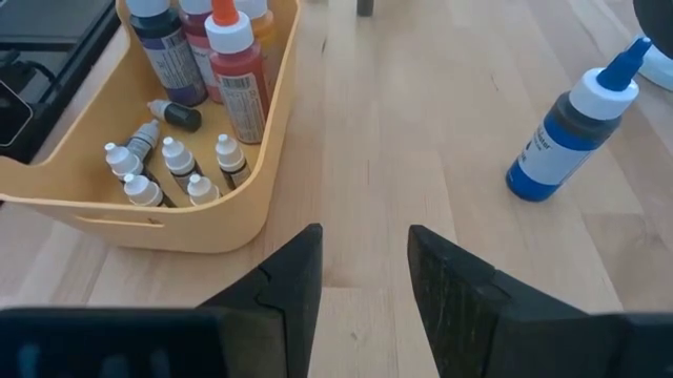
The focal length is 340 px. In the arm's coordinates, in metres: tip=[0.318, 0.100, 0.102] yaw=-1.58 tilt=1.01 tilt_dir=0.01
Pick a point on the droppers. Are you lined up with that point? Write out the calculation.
Droppers: at (174, 169)
Going straight down, the gripper lands at: (361, 333)
Error right in the image ≈ -0.118 m
Error up in the image ≈ 0.090 m
Image right, in the arm's axes = (cos(yaw), sin(yaw)) = (cos(-1.58), sin(-1.58)) = (-0.009, -1.000)
Image up, in the arm's axes = (-sin(yaw), cos(yaw)) = (1.000, -0.009)
Move = error right · image right + error up · image up = -0.118 · (-0.009, -1.000) + 0.090 · (1.000, -0.009) = (0.091, 0.117) m
Goal = tip + move = (0.318, 0.100) + (0.091, 0.117) = (0.409, 0.217) m
Length of the move = √(0.091² + 0.117²) = 0.148 m
Lined up (within 0.02 m)? 0.148 ≥ 0.02, so no
